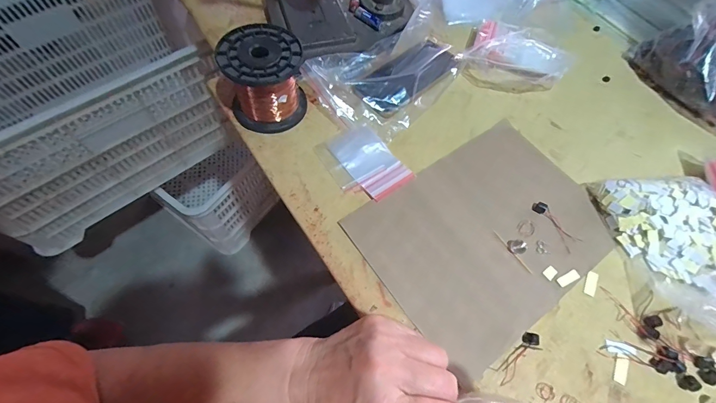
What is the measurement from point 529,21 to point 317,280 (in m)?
0.872

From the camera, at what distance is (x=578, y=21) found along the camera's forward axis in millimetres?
596

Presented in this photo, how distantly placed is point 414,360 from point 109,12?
1229 millimetres

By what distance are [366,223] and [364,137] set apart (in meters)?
0.120

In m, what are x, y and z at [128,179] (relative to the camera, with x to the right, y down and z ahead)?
(-0.515, -0.049, 0.772)

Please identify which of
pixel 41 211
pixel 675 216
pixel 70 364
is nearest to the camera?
pixel 70 364

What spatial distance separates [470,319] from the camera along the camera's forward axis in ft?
1.159

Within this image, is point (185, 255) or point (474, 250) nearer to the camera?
point (474, 250)

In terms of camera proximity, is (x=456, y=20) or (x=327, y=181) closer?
(x=327, y=181)

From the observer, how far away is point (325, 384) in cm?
23.4

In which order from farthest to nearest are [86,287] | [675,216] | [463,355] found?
[86,287] > [675,216] > [463,355]

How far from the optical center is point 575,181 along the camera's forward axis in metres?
0.440

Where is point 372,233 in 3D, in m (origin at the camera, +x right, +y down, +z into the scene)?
(0.016, 0.036, 0.386)

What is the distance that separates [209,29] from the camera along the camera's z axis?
0.548 m

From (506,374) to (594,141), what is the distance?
1.129 ft

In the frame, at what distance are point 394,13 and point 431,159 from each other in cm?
25.7

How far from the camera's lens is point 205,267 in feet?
3.672

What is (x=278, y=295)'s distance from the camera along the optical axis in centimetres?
110.8

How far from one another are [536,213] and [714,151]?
0.298 meters

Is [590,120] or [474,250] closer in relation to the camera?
[474,250]

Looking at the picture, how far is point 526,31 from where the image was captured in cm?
53.2

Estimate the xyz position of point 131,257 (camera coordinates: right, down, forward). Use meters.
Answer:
(-0.726, 0.179, 1.105)

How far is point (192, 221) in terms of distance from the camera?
0.903 m
